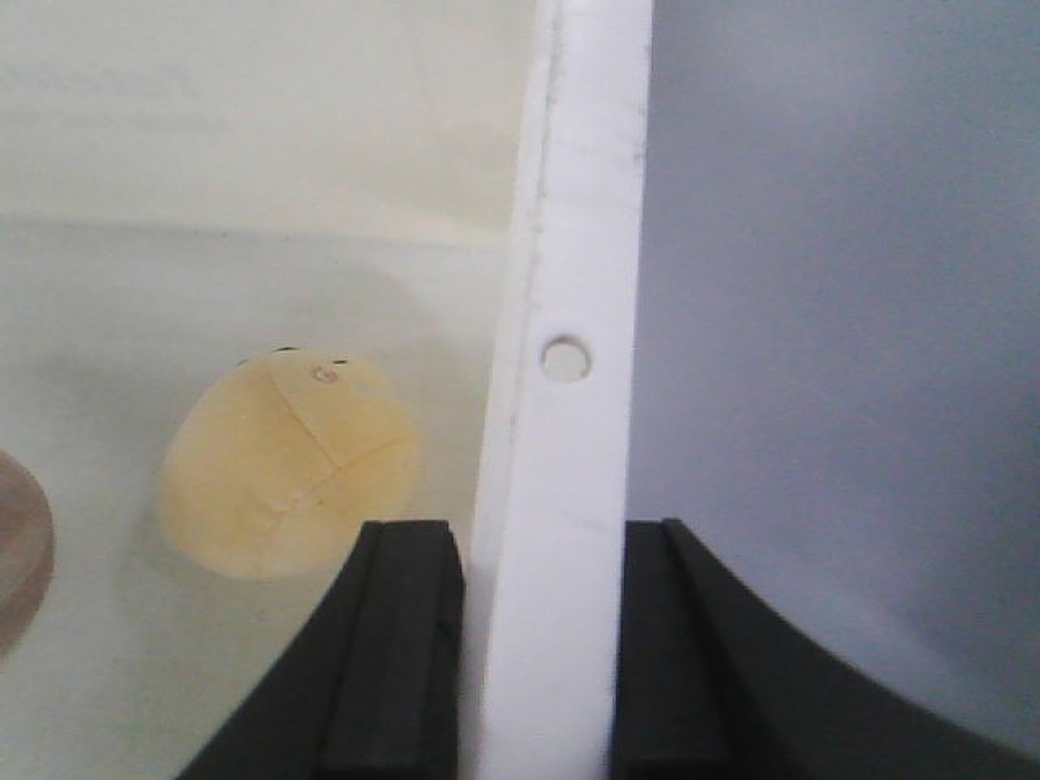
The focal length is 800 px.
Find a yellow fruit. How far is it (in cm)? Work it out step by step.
Position in the image: (294, 473)
Edges: (178, 547), (391, 384)
Size in the image = sqrt((391 - 178)**2 + (547 - 384)**2) = 268 px
True size ~ 9.0 cm
Depth = focal length * true size / size in the image = 800 * 9.0 / 268 = 26.9 cm
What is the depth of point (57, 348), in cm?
34.4
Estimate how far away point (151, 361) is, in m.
0.334
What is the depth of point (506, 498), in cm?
9.4
